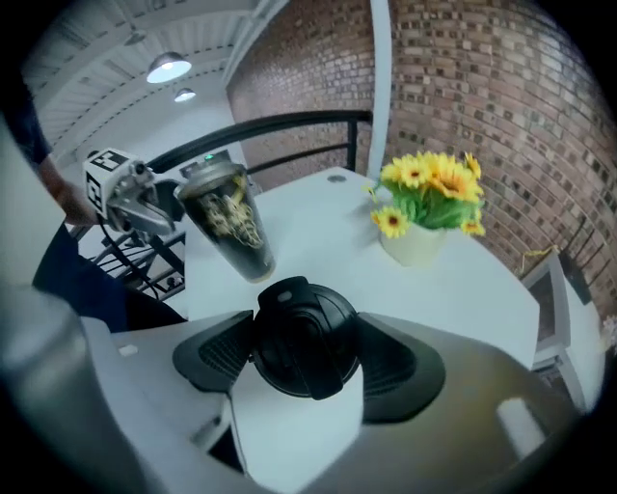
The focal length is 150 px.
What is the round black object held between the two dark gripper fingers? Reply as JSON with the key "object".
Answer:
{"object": "lid"}
Does the black round lid near x=303, y=335 appear deeper in the image than the spot at x=305, y=199? Return a boolean.
Answer:
false
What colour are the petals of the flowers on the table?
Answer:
yellow
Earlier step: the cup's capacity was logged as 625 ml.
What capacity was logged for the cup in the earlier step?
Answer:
The cup's capacity was logged as 625 ml.
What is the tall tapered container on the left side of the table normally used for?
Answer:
holding drinks
How far from the spot at x=365, y=160 is the black round lid near x=303, y=335 in cm?
Answer:
129.0
